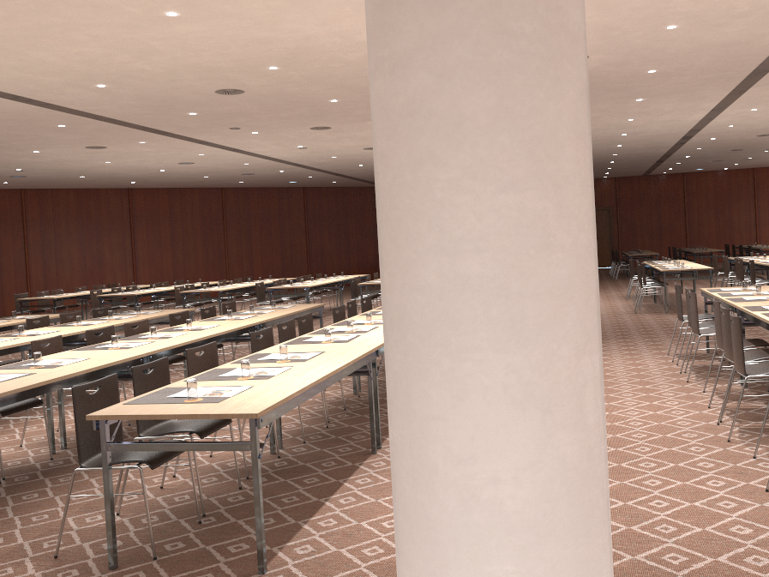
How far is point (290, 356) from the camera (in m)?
5.669
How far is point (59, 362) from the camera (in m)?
6.056
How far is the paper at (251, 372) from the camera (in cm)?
502.8
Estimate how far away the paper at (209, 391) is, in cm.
439.8
